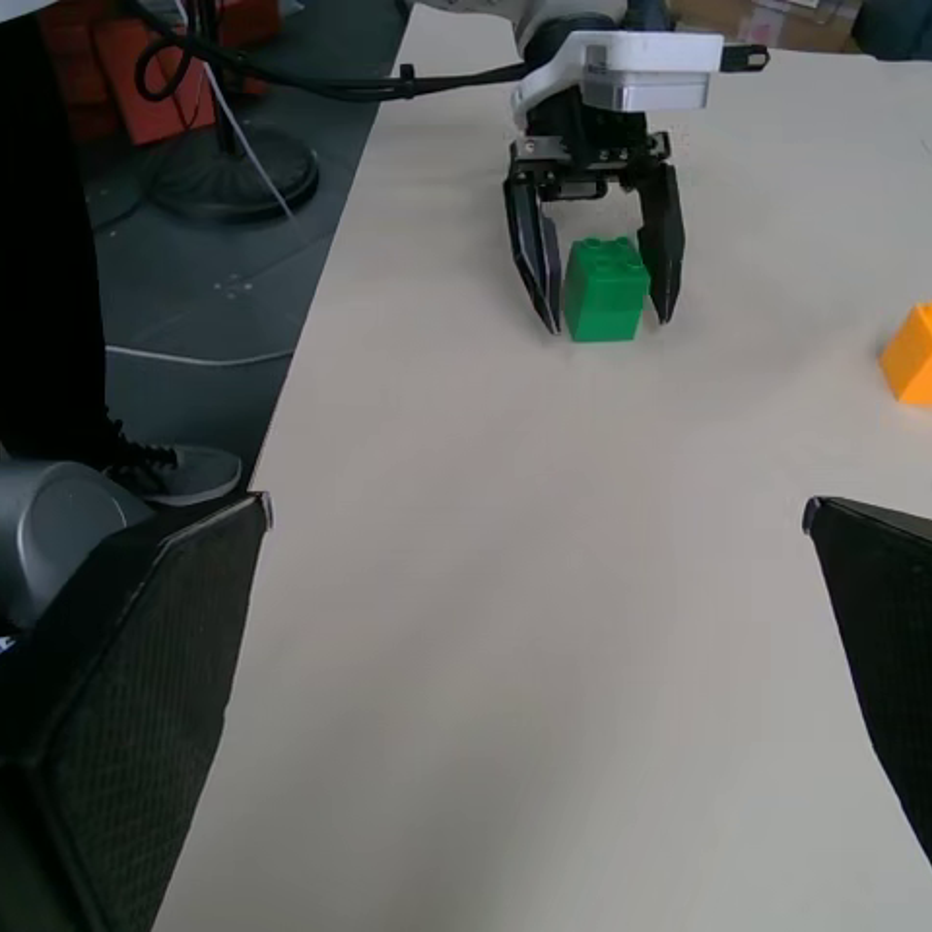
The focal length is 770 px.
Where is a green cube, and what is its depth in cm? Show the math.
Location: (608, 280)
Endpoints: (607, 241), (607, 340)
Span in pixels = 340 - 241 = 99 px
True span ≈ 4.5 cm
Distance = focal length · true span / span in pixels = 770 · 4.5 / 99 = 35.0 cm
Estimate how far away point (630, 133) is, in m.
0.336
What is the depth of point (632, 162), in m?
0.346
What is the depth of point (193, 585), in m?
0.076
